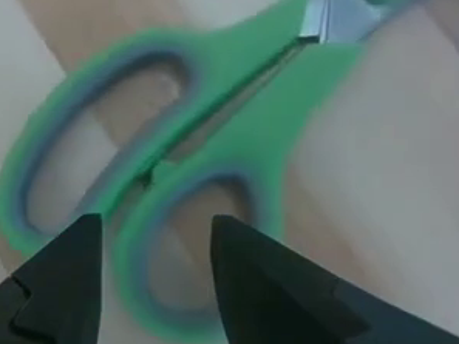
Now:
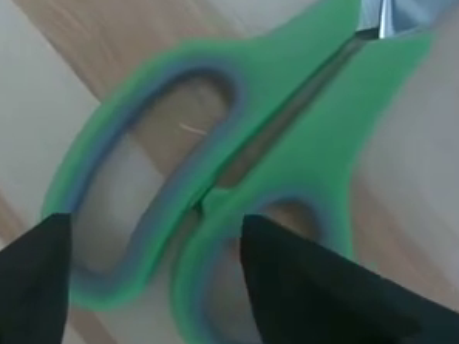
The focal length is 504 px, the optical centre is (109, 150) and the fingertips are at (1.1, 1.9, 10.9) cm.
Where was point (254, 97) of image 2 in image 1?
[206, 83]
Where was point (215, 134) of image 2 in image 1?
[167, 113]
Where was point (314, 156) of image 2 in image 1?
[254, 140]
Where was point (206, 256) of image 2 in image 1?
[147, 222]
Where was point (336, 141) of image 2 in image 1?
[274, 129]
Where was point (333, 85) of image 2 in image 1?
[275, 79]
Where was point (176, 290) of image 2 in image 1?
[118, 253]
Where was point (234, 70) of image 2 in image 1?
[191, 56]
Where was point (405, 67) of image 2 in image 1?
[338, 72]
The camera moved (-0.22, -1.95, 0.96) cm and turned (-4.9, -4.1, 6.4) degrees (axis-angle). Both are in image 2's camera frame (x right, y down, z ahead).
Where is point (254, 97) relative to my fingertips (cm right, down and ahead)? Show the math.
Same point in image 1: (206, 83)
Lens distortion: small
With the camera's turn undone = (206, 83) rotated by (4.9, 4.1, -6.4) degrees = (235, 24)
Parallax in y = 24 - 97 = -73 px
Pixels from centre = 24 - 150 = -126 px
Depth = (focal length · move down - pixels from centre · move ahead) / parallax = (504 · (-1.95) - (-126) · 0.96) / (-73) = (-982.8 - (-120.96)) / (-73) = -861.84 / (-73) = 11.8 cm
Right of the camera = (x - centre x) · depth / focal length = (254 - 109) · 11.8 / 504 = 3.4 cm
Down from the camera = (y - centre y) · depth / focal length = (97 - 150) · 11.8 / 504 = -1.2 cm
From the fingertips = (right, down, depth) - fingertips = (3.4, -1.2, 11.8) - (1.1, 1.9, 10.9) = (2.3, -3.1, 0.9) cm
Would the fingertips close on that exact spot? no
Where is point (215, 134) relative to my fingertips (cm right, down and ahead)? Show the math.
Same point in image 1: (167, 113)
Lens distortion: small
With the camera's turn undone = (167, 113) rotated by (4.9, 4.1, -6.4) degrees = (198, 60)
Parallax in y = 60 - 134 = -74 px
Pixels from centre = 60 - 150 = -90 px
Depth = (focal length · move down - pixels from centre · move ahead) / parallax = (504 · (-1.95) - (-90) · 0.96) / (-74) = (-982.8 - (-86.4)) / (-74) = -896.4 / (-74) = 12.1 cm
Right of the camera = (x - centre x) · depth / focal length = (215 - 109) · 12.1 / 504 = 2.5 cm
Down from the camera = (y - centre y) · depth / focal length = (134 - 150) · 12.1 / 504 = -0.4 cm
From the fingertips = (right, down, depth) - fingertips = (2.5, -0.4, 12.1) - (1.1, 1.9, 10.9) = (1.4, -2.3, 1.2) cm
Would the fingertips close on that exact spot? no
